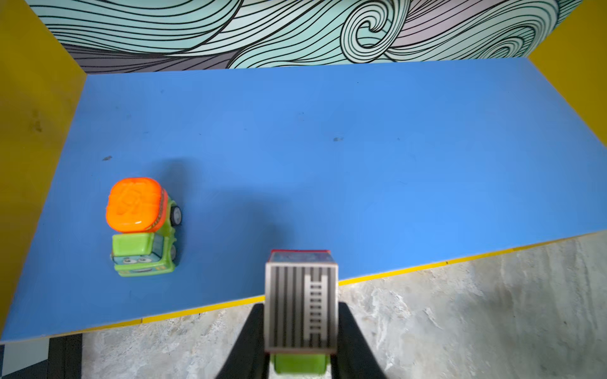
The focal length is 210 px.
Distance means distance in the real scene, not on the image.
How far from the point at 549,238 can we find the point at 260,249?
22.3cm

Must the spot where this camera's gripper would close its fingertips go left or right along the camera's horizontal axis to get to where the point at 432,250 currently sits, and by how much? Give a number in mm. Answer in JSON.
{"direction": "right", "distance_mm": 96}

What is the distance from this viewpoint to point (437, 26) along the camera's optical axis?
396mm

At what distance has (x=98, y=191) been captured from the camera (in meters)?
0.153

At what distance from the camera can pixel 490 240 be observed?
16.1 cm

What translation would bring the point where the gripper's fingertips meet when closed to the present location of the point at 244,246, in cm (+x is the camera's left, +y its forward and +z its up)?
(3.8, 5.0, 1.6)

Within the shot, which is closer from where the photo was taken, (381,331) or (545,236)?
(545,236)

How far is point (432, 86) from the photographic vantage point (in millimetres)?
226

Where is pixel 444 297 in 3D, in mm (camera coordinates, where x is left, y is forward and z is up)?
(-190, 277, -127)

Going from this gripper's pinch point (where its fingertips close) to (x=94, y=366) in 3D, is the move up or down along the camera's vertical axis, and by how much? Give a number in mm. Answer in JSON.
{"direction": "down", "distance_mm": 121}

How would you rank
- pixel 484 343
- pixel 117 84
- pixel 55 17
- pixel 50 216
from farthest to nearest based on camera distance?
pixel 55 17 > pixel 484 343 > pixel 117 84 > pixel 50 216

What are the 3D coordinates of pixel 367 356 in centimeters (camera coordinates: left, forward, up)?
(-2.0, 6.4, -4.6)

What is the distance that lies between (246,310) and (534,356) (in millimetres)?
353

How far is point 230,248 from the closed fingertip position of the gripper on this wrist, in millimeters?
69

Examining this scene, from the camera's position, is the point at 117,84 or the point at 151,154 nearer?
the point at 151,154

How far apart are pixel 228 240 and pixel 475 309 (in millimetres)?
324

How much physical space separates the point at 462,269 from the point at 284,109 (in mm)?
310

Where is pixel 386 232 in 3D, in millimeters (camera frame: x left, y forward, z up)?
(-64, 157, -27)

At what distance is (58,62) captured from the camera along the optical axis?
0.168 m

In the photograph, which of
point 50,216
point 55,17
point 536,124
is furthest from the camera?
point 55,17

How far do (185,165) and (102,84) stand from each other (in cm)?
11.8

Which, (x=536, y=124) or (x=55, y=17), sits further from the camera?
(x=55, y=17)

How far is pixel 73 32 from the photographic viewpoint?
30.0 centimetres

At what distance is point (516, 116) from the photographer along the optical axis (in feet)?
0.711

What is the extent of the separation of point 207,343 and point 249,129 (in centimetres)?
22.6

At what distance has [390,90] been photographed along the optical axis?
21.8 centimetres

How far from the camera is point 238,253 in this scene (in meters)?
0.143
